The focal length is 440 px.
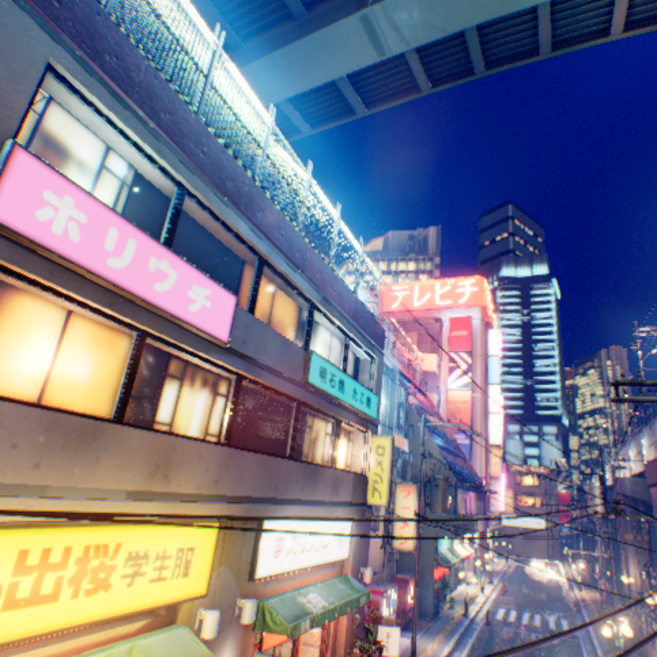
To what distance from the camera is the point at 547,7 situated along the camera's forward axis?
53.9 feet

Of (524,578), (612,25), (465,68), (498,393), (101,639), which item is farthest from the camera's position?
(498,393)

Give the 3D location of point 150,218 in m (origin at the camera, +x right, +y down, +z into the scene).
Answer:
(-3.35, -2.09, 8.72)

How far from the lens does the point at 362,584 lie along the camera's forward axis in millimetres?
13977

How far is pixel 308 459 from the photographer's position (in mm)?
13465

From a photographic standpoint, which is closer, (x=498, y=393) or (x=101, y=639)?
(x=101, y=639)

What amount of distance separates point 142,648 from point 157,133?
8570mm

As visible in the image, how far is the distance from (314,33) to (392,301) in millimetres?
41099

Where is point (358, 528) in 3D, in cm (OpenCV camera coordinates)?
(111, 703, 1507)

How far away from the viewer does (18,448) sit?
5.81 meters

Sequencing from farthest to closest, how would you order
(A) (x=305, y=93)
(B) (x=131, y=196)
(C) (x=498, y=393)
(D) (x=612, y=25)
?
1. (C) (x=498, y=393)
2. (A) (x=305, y=93)
3. (D) (x=612, y=25)
4. (B) (x=131, y=196)

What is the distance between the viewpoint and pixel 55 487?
6.17 m

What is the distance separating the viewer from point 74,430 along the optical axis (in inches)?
254

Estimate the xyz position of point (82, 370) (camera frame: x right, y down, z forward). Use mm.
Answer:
(-3857, 683, 7285)

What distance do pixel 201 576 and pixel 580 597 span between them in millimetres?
35976

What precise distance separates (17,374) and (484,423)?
47.3 metres

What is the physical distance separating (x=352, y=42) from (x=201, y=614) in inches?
774

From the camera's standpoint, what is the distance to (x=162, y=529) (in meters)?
7.84

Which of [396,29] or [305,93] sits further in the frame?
[305,93]

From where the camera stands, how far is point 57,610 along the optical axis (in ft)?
20.4

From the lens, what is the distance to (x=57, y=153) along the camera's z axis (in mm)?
7175

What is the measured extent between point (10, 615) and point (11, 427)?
7.65ft
